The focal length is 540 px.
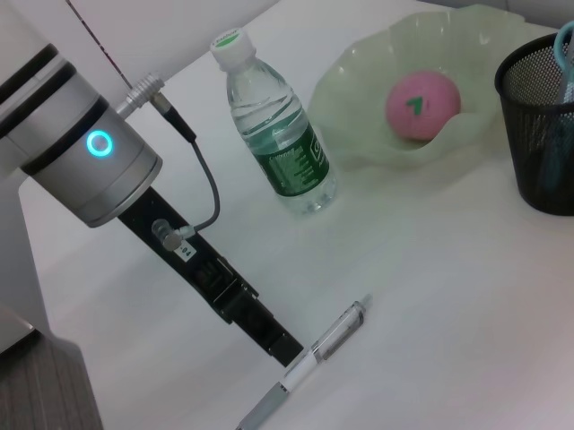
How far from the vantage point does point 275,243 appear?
1.685 ft

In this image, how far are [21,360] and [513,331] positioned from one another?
71.30 inches

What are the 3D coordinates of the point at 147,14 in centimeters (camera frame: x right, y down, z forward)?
(-22.6, -31.3, 85.0)

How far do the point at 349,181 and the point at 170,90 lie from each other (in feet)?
1.457

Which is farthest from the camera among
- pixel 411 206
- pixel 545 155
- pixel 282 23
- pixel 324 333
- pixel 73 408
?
pixel 73 408

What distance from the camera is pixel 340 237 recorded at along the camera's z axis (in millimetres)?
483

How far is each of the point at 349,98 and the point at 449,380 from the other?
0.323 meters

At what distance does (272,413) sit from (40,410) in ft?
4.821

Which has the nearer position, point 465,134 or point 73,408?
point 465,134

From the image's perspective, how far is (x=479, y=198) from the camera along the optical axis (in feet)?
1.477

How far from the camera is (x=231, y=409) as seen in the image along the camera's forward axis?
406mm

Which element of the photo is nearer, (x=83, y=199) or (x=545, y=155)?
(x=83, y=199)

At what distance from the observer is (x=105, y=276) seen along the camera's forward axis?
1.936 ft

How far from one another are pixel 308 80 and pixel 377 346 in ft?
1.366

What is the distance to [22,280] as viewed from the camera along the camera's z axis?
0.945 m

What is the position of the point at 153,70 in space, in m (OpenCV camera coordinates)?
(-0.229, -0.240, 0.897)

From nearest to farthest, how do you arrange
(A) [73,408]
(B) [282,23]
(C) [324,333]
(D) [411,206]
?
(C) [324,333], (D) [411,206], (B) [282,23], (A) [73,408]

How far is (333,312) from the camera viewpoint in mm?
430

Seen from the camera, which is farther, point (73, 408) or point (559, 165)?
point (73, 408)

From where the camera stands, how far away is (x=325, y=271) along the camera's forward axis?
0.463 metres

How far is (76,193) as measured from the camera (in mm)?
283

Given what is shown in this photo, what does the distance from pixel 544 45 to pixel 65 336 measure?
0.498 metres

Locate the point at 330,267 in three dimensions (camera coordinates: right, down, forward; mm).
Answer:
(32, 44, 464)
